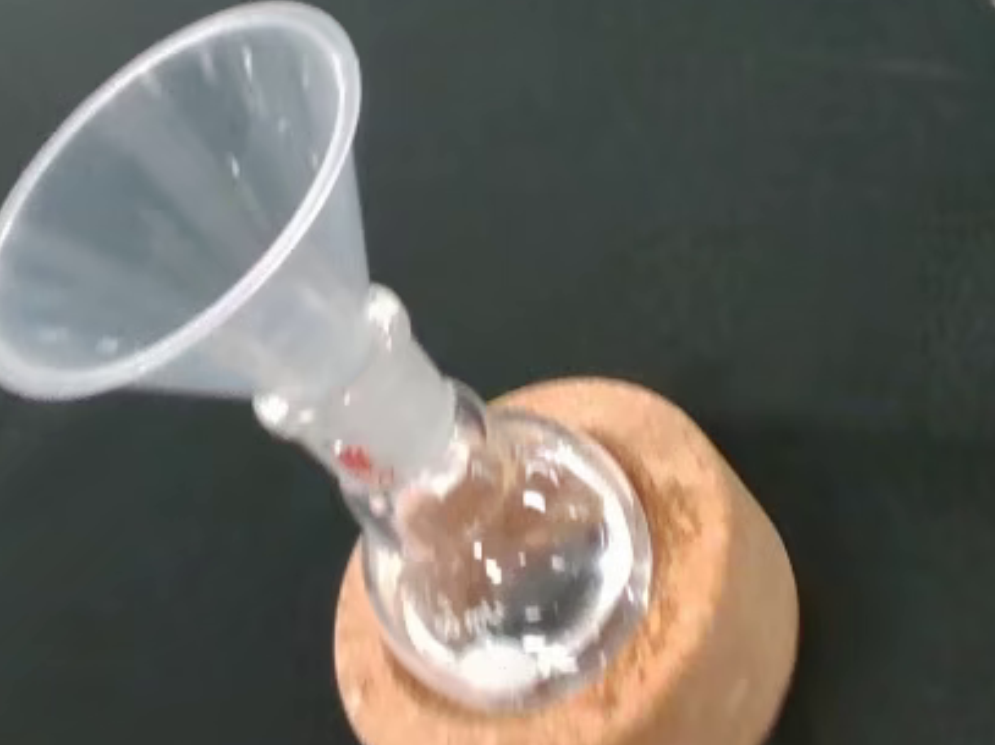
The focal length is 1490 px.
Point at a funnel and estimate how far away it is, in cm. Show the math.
Pixel: (179, 252)
Edges: (95, 92), (484, 708)
Apparent size = sqrt((484 - 95)^2 + (708 - 92)^2) = 729 px
True size: about 11.6 cm
Depth = focal length * true size / apparent size = 1490 * 11.6 / 729 = 23.7 cm
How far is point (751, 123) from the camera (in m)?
0.347
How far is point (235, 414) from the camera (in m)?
0.386
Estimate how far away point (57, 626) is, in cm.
37.3
